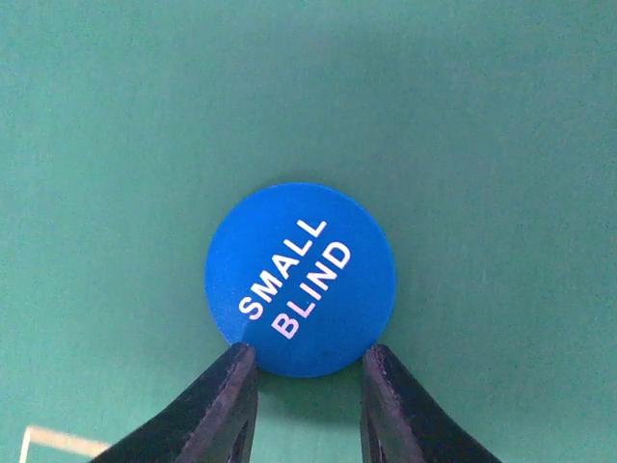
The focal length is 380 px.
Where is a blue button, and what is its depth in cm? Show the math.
Position in the image: (301, 275)
Edge pixels: (300, 183), (300, 376)
Apparent span = 376 - 183 = 193 px
Real span ≈ 4.6 cm
Distance from the camera = focal length · real span / apparent span = 380 · 4.6 / 193 = 9.1 cm
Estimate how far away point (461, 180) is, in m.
0.093
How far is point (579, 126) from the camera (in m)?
0.091
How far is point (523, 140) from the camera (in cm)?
9.2
